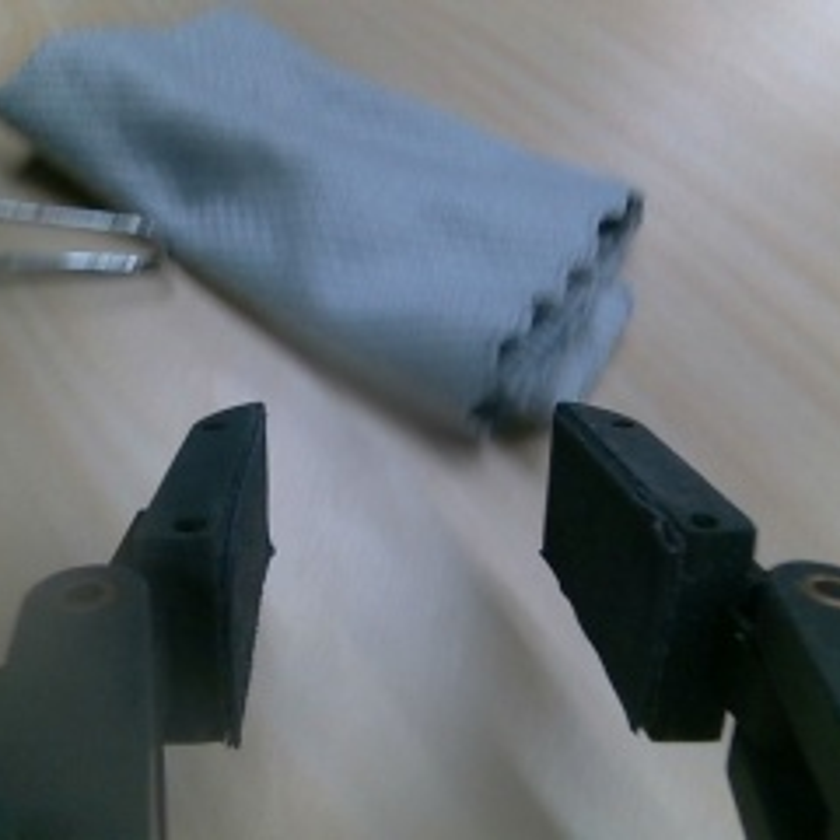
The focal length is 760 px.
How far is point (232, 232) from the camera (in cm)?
17.0
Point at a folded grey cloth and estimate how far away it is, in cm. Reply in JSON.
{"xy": [337, 211], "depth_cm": 16.9}
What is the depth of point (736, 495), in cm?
13.9
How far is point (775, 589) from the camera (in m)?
0.067
